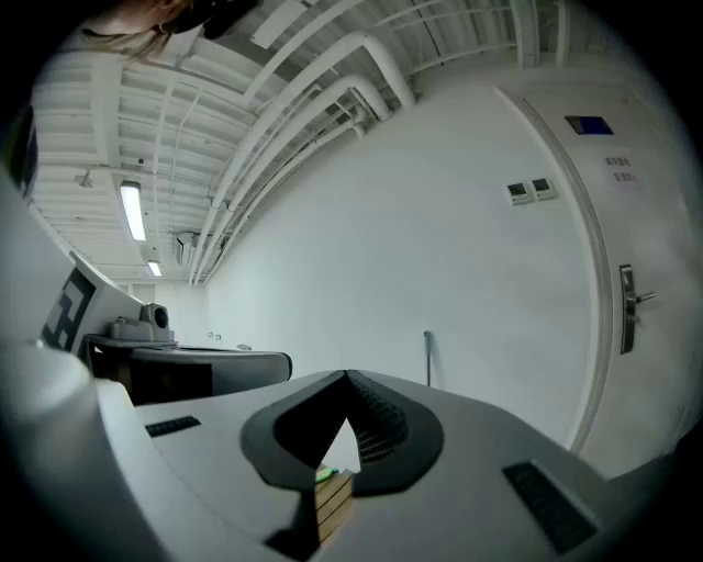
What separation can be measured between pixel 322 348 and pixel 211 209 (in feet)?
5.319

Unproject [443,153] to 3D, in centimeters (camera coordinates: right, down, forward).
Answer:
(42.9, -59.9, 58.3)

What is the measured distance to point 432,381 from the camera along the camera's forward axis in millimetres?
611

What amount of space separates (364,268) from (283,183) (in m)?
1.180

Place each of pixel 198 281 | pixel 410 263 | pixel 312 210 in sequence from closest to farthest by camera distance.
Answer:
pixel 410 263 → pixel 312 210 → pixel 198 281

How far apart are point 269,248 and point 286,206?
398 millimetres

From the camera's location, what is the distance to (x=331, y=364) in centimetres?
94.5

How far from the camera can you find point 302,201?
1.139 meters

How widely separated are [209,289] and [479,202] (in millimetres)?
4613

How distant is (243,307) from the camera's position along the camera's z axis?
1.770 metres

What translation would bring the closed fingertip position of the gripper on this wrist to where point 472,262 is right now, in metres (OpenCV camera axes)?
(0.476, -0.132, 0.437)

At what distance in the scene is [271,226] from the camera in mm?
1393

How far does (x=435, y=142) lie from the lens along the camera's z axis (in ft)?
1.960

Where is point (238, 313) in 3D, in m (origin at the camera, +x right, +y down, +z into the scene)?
(-1.412, 0.382, 1.872)

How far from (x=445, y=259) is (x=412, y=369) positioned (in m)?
0.495

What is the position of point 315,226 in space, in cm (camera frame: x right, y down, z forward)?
(-22.1, -37.3, 104.0)

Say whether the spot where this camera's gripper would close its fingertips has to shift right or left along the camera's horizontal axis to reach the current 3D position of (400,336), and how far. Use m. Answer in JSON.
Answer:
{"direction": "right", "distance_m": 0.236}

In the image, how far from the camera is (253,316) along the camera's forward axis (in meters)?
1.590

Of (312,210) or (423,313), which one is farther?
(312,210)

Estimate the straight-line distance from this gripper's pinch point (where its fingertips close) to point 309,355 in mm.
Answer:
1078

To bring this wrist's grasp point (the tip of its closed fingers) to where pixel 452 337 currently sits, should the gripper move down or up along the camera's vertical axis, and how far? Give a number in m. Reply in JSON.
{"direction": "down", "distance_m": 0.162}

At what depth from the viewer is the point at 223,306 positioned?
2325mm

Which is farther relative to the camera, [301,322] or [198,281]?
[198,281]

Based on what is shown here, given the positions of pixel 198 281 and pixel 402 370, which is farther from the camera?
pixel 198 281

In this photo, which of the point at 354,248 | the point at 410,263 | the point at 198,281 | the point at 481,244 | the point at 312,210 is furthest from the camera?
the point at 198,281

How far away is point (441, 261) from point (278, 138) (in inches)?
43.78

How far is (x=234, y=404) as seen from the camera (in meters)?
0.051
